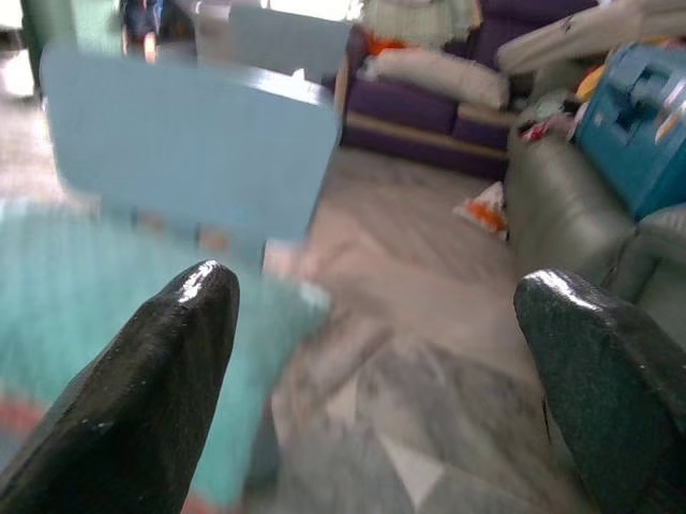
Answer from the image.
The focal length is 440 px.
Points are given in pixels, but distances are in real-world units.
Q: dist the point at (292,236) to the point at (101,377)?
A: roughly 0.501 metres
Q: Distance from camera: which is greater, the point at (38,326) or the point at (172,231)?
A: The point at (172,231) is further.
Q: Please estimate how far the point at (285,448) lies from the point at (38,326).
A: ~0.599 metres
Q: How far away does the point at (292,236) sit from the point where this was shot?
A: Maybe 0.564 metres.
